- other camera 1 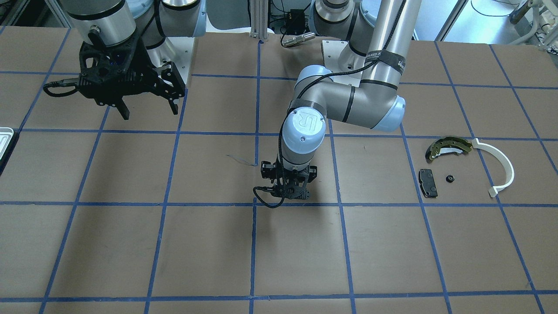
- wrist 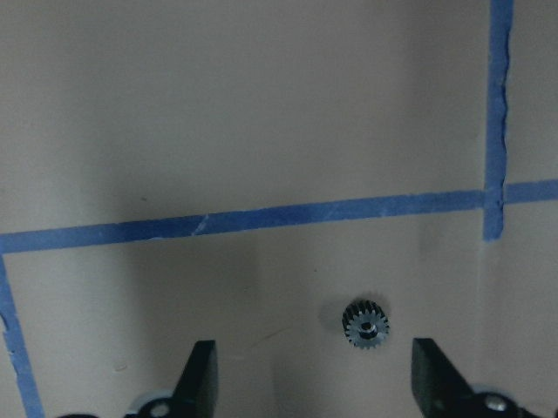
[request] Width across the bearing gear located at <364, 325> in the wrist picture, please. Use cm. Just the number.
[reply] 2.3
